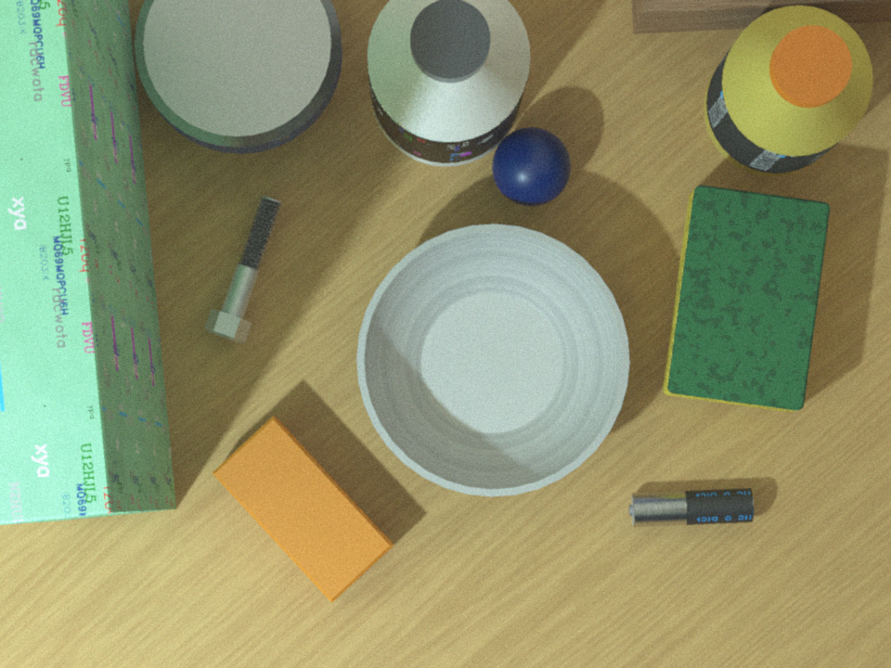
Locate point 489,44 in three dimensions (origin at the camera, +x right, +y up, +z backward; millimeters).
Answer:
(16, 107, -1238)

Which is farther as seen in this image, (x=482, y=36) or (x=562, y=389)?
(x=562, y=389)

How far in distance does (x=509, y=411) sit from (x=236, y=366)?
0.116m

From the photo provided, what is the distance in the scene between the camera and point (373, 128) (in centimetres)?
140.1

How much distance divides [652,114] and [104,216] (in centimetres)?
31.0

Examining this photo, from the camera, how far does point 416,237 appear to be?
4.588 ft

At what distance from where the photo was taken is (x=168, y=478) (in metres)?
1.363

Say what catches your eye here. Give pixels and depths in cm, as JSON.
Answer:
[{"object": "battery", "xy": [691, 507], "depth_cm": 138.0}, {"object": "bottle", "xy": [447, 76], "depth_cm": 123.7}]

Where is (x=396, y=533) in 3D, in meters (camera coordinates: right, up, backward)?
(-0.020, -0.084, -1.392)

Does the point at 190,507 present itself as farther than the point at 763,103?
Yes

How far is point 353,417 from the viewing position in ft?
4.575

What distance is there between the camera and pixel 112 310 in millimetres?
1174

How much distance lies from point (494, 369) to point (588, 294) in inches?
2.09

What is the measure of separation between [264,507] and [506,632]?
116 millimetres

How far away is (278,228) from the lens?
4.587 feet

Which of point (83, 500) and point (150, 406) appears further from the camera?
point (150, 406)

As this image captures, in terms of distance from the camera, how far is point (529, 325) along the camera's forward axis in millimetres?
1393

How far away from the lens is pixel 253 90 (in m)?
1.366
